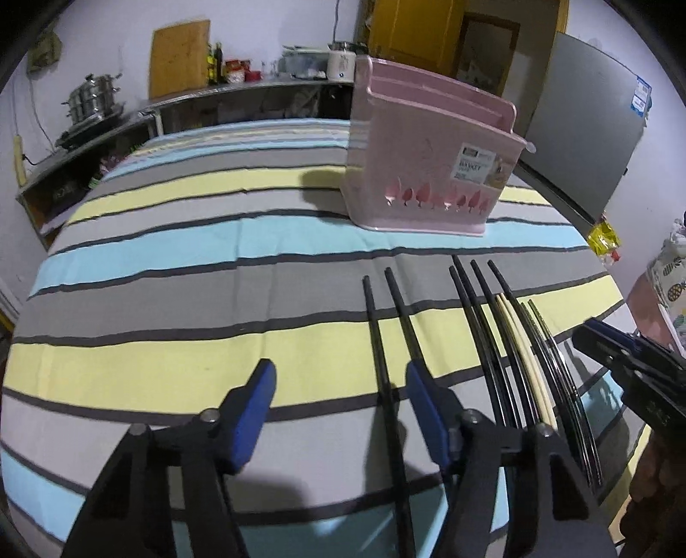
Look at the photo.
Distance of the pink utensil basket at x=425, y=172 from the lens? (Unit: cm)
Roughly 18.1 centimetres from the viewpoint.
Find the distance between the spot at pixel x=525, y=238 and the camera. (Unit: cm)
Estimated at 24.7 centimetres.
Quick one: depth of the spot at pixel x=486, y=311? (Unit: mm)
I'd say 175 millimetres.
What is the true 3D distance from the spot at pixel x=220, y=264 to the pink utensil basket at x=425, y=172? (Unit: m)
Around 0.167 metres, point to point.
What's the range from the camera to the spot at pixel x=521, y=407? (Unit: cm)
Roughly 12.8 centimetres from the viewpoint.
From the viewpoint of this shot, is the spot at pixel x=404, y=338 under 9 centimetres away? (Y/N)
N
